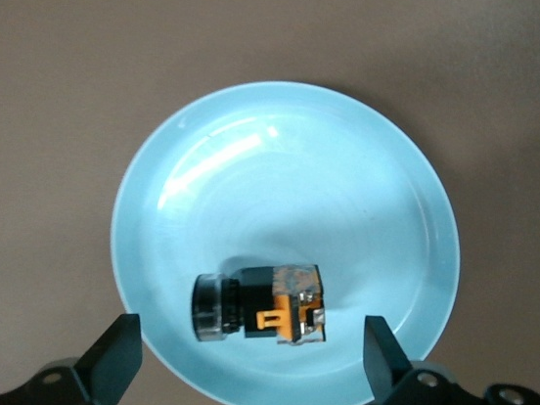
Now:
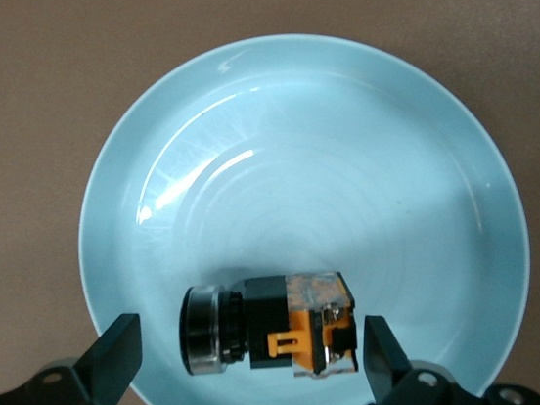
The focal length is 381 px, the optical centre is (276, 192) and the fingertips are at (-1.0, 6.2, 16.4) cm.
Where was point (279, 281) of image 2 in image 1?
[268, 271]
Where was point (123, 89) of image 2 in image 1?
[145, 113]
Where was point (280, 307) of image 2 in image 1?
[266, 292]
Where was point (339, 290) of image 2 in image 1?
[314, 279]
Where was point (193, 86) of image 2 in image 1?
[202, 116]
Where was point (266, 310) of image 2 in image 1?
[257, 294]
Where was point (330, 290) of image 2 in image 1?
[307, 279]
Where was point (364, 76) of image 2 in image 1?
[336, 112]
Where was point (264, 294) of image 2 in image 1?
[256, 282]
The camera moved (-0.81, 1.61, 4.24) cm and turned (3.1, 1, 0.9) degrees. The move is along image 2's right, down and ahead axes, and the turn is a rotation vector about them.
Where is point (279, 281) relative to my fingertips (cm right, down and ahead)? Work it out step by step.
In image 1: (268, 271)
Lens distortion: small
Without the rotation = (268, 271) rotated by (-3.1, -1, -0.9) degrees = (263, 293)
Shift in x = 263 - 279 = -16 px
Pixels from centre = 263 - 276 = -13 px
Depth = (focal length * move right - pixels from centre * move ahead) / shift = (381 * (-0.81) - (-13) * 4.24) / (-16) = (-308.61 - (-55.12)) / (-16) = -253.49 / (-16) = 15.8 cm
Right of the camera = (x - centre x) * depth / focal length = (279 - 276) * 15.8 / 381 = 0.1 cm
Down from the camera = (y - centre y) * depth / focal length = (281 - 192) * 15.8 / 381 = 3.7 cm
From the fingertips = (right, down, depth) - fingertips = (0.1, 3.7, 15.8) - (-1.0, 6.2, 16.4) = (1.1, -2.5, -0.6) cm
Would the fingertips close on that exact spot? no
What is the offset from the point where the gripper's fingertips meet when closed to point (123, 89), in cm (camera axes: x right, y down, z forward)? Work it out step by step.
In image 1: (145, 113)
Lens distortion: small
Without the rotation = (145, 113) rotated by (-3.1, -1, -0.9) degrees = (138, 136)
Shift in y = 136 - 89 = 47 px
Pixels from centre = 136 - 192 = -56 px
Depth = (focal length * move down - pixels from centre * move ahead) / shift = (381 * 1.61 - (-56) * 4.24) / 47 = (613.41 - (-237.44)) / 47 = 850.85 / 47 = 18.1 cm
Right of the camera = (x - centre x) * depth / focal length = (123 - 276) * 18.1 / 381 = -7.3 cm
Down from the camera = (y - centre y) * depth / focal length = (89 - 192) * 18.1 / 381 = -4.9 cm
From the fingertips = (right, down, depth) - fingertips = (-7.3, -4.9, 18.1) - (-1.0, 6.2, 16.4) = (-6.3, -11.1, 1.7) cm
Would the fingertips close on that exact spot? no
